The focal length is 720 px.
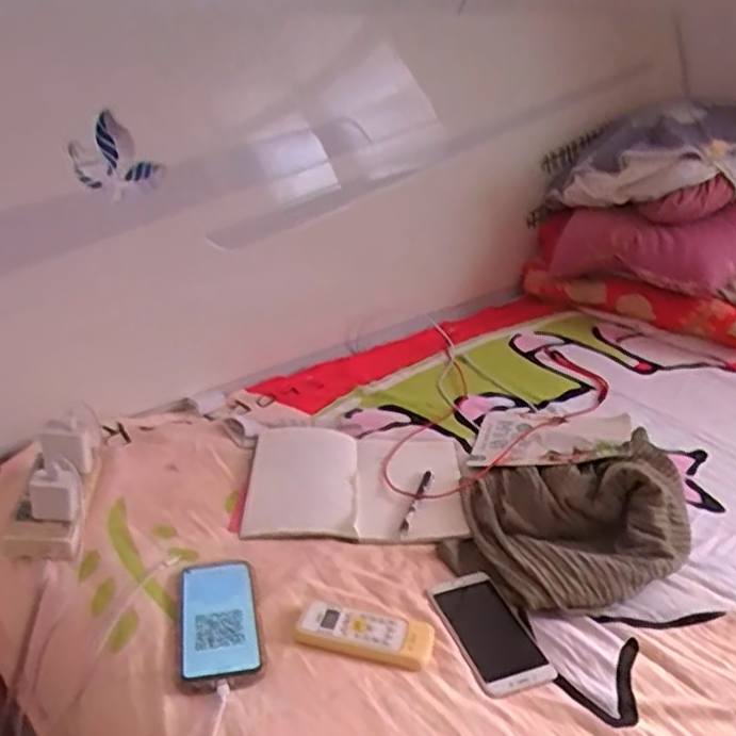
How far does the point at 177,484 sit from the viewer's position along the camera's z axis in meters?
0.885

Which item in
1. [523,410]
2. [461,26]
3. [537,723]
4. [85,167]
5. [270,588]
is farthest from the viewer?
[461,26]

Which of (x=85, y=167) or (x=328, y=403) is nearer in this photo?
(x=85, y=167)

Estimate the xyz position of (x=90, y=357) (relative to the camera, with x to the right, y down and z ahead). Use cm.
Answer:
(-42.9, -1.6, 111.2)

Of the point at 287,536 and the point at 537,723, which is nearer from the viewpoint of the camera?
the point at 537,723

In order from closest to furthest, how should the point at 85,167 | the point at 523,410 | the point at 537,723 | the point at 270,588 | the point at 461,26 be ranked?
the point at 537,723 → the point at 270,588 → the point at 85,167 → the point at 523,410 → the point at 461,26

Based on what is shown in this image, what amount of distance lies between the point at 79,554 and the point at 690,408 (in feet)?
2.850

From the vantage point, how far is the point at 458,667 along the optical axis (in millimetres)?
678

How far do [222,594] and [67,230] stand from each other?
19.98 inches

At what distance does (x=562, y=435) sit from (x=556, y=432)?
0.011 meters

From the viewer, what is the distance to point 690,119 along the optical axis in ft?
4.540

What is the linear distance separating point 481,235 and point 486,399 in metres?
0.485

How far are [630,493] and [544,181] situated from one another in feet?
2.881

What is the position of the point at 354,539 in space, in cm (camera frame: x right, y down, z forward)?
(-1.6, 19.6, 82.5)

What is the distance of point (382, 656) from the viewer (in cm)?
68.2

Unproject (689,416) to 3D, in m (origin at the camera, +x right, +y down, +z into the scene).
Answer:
(0.475, 0.072, 1.065)

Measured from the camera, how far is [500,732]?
617 mm

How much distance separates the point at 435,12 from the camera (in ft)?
4.452

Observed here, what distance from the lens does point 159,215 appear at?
103.1 cm

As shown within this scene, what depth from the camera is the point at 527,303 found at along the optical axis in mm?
1431

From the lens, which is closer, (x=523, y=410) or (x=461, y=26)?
(x=523, y=410)

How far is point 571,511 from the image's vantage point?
809 millimetres

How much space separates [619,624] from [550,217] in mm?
981
